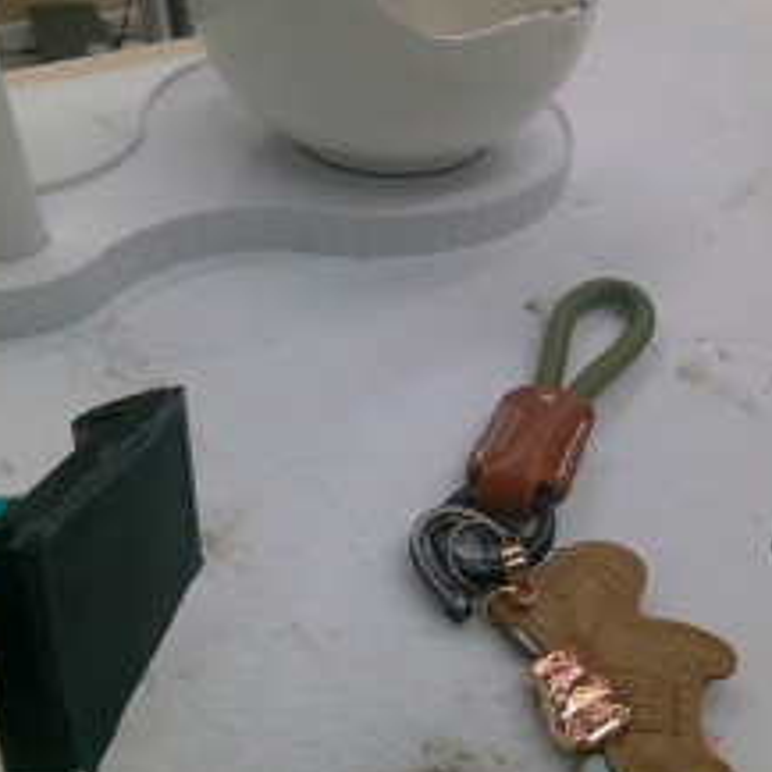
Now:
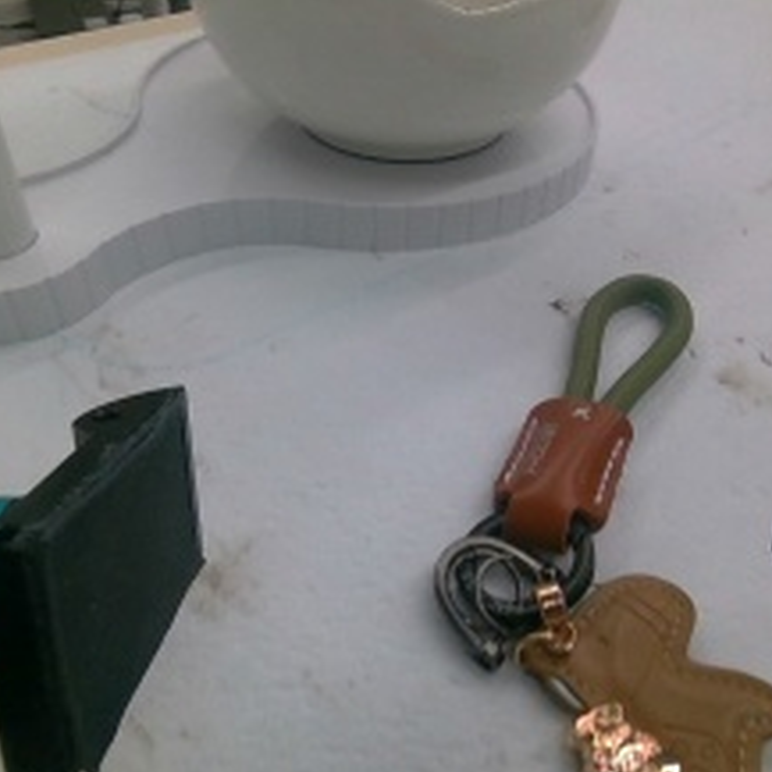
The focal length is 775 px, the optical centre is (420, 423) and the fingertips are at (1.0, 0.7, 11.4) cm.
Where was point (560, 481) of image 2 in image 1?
[527, 457]
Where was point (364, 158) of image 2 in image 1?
[355, 172]
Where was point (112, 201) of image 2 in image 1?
[119, 208]
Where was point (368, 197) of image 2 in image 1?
[357, 207]
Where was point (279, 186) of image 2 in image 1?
[274, 196]
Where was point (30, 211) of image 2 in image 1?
[43, 217]
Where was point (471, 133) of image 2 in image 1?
[454, 149]
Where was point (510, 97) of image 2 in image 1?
[489, 116]
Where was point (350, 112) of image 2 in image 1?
[341, 128]
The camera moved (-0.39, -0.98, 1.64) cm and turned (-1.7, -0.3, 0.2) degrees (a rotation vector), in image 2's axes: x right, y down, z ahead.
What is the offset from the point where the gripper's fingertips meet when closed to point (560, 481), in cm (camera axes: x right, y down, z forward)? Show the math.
In image 1: (527, 457)
Lens distortion: small
Without the rotation = (527, 457) rotated by (1.7, 0.3, -0.2) degrees = (531, 434)
Shift in y = 434 − 481 = -47 px
Pixels from centre = 434 − 423 = 11 px
Depth = (focal length × move down − pixels from centre × move ahead) / shift = (775 × (-0.98) − 11 × 1.64) / (-47) = (-759.5 − 18.04) / (-47) = -777.54 / (-47) = 16.5 cm
Right of the camera = (x − centre x) × depth / focal length = (560 − 420) × 16.5 / 775 = 3.0 cm
Down from the camera = (y − centre y) × depth / focal length = (481 − 423) × 16.5 / 775 = 1.2 cm
Offset = (right, down, depth) − fingertips = (3.0, 1.2, 16.5) − (1.0, 0.7, 11.4) = (2.0, 0.5, 5.1) cm
Would the fingertips close on that exact spot? no
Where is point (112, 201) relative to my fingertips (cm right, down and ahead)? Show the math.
In image 1: (119, 208)
Lens distortion: small
Without the rotation = (119, 208) rotated by (1.7, 0.3, -0.2) degrees = (120, 185)
Shift in y = 185 − 201 = -16 px
Pixels from centre = 185 − 423 = -238 px
Depth = (focal length × move down − pixels from centre × move ahead) / shift = (775 × (-0.98) − (-238) × 1.64) / (-16) = (-759.5 − (-390.32)) / (-16) = -369.18 / (-16) = 23.1 cm
Right of the camera = (x − centre x) × depth / focal length = (112 − 420) × 23.1 / 775 = -9.2 cm
Down from the camera = (y − centre y) × depth / focal length = (201 − 423) × 23.1 / 775 = -6.6 cm
Offset = (right, down, depth) − fingertips = (-9.2, -6.6, 23.1) − (1.0, 0.7, 11.4) = (-10.2, -7.3, 11.7) cm
Would the fingertips close on that exact spot? no
